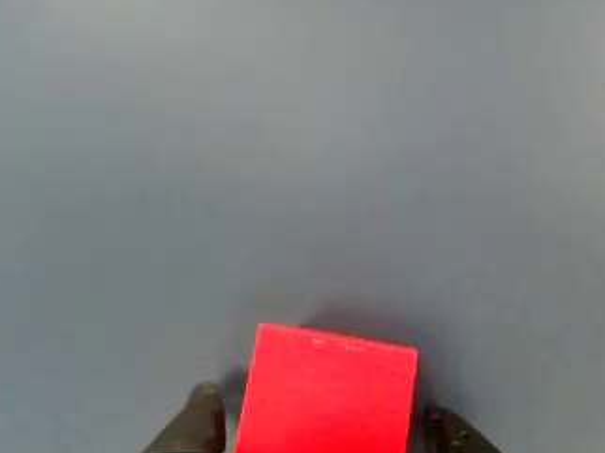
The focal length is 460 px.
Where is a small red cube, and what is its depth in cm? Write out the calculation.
Pixel: (322, 431)
Opposite edges: (243, 411), (406, 441)
Apparent size = sqrt((406 - 243)^2 + (441 - 411)^2) = 166 px
Actual size: about 3.8 cm
Depth = focal length * actual size / apparent size = 460 * 3.8 / 166 = 10.5 cm
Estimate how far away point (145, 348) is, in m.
0.140
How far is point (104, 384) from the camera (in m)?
0.139
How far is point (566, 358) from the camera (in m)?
0.127
